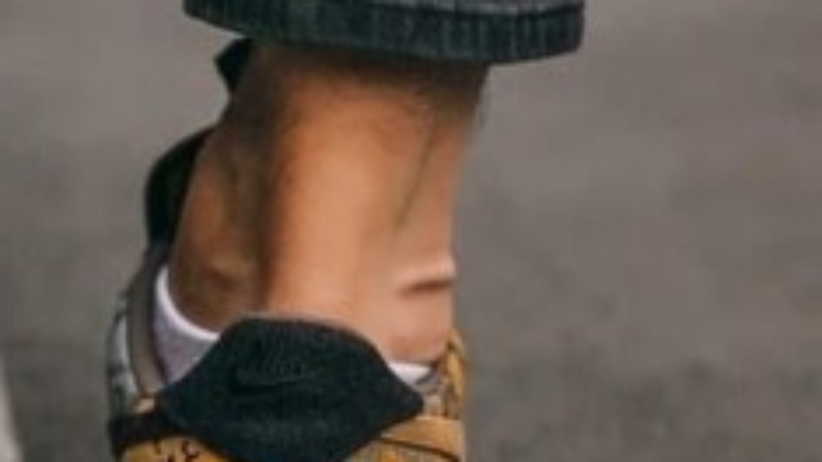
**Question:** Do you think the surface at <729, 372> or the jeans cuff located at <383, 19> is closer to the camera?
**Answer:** The jeans cuff located at <383, 19> is nearer.

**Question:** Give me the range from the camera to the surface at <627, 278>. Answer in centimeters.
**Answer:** It's roughly 195.3 centimeters from the lens.

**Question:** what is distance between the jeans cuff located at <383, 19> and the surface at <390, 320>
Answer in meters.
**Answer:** About 0.091 meters, straight-line.

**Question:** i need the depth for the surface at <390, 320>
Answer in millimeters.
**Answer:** That's 1406 millimeters.

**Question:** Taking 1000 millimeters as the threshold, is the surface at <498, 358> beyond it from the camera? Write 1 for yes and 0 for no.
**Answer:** 1

